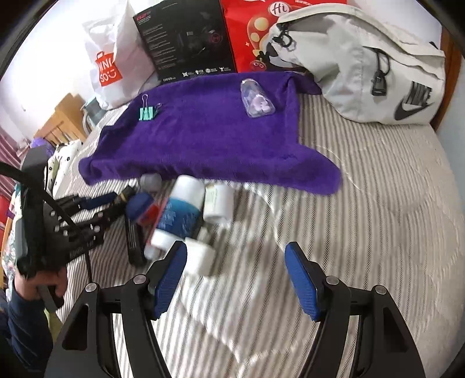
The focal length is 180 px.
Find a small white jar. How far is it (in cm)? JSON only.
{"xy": [218, 203], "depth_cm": 16.2}
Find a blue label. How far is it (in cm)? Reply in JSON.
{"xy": [180, 215], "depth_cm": 15.9}
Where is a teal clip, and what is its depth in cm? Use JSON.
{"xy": [146, 113], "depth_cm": 29.6}
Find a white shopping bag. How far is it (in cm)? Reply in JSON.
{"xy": [116, 67], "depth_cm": 26.8}
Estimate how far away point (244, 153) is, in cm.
21.2
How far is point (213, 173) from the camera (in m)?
0.184
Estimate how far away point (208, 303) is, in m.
0.144
